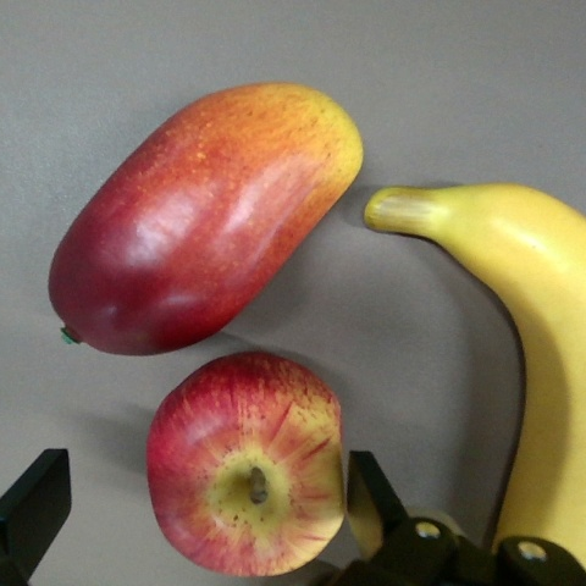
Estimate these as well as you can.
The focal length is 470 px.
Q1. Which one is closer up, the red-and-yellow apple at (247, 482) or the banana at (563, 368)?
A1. That's the red-and-yellow apple.

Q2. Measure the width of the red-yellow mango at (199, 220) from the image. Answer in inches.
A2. Probably around 2.4in.

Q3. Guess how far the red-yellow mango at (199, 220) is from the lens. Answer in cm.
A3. I'd estimate 14.5cm.

